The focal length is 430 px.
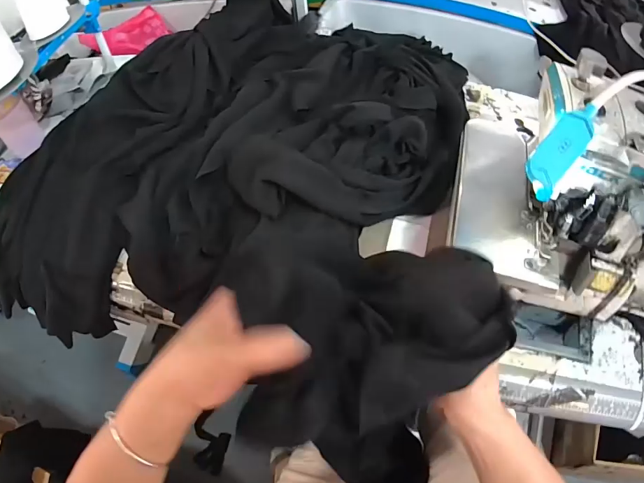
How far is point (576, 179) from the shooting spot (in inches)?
13.41

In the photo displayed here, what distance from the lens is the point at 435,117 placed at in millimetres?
588

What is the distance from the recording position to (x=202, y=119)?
60.8 centimetres

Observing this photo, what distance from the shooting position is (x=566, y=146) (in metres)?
0.293

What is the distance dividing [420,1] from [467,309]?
3.007 feet

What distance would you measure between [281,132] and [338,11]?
574 millimetres

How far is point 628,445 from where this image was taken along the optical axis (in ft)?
2.857

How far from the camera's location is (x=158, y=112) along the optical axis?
59.3 cm

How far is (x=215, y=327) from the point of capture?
272 mm

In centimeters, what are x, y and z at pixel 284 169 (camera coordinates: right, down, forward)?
(-4.2, -8.2, 48.2)

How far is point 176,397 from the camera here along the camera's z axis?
0.871ft

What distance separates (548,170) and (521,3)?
2.909 feet

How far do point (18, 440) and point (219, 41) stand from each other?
888 mm

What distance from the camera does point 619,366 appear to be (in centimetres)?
42.0

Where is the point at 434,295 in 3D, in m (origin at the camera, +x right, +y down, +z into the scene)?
(0.075, 0.035, 0.279)

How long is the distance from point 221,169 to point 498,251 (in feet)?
1.106

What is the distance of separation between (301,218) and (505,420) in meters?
0.305

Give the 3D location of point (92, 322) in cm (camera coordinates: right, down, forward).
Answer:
(-31.1, 10.3, 51.4)
